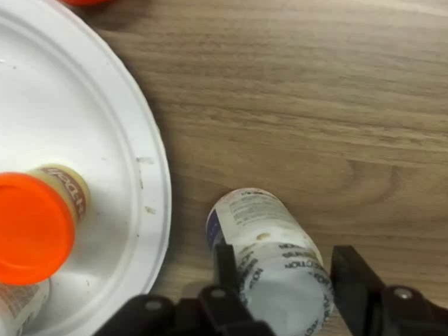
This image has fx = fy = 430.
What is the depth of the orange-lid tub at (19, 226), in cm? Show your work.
True size: about 5.1 cm
Opposite edges: (15, 172), (34, 284)
Size in the image = sqrt((34 - 15)^2 + (284 - 172)^2) = 114 px
Distance = focal length * true size / size in the image = 430 * 5.1 / 114 = 19.2 cm
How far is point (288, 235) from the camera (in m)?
0.171
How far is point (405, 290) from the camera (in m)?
0.127
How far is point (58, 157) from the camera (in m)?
0.233
